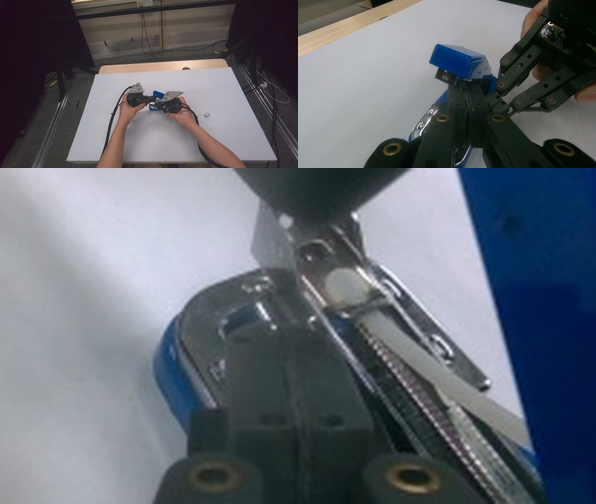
The distance from the camera to the exposed staple channel at [415, 384] is 98 mm.
Point [337, 359] sits 90 mm from the camera.
Between the exposed staple channel at [415, 384] and point [144, 433], the distance is 58 mm.
Along the optical axis, point [530, 494] is offset behind point [197, 482] by 25 mm.
Comparing point [182, 267] and point [67, 459], the smaller distance from the camera belongs to point [67, 459].
Relative to the camera, point [144, 433] sits at a depth of 126 mm.
Along the camera's viewing axis, point [266, 255] is 120 mm out.
Measured point to point, point [266, 255] and point [530, 494] are 61 mm apart.
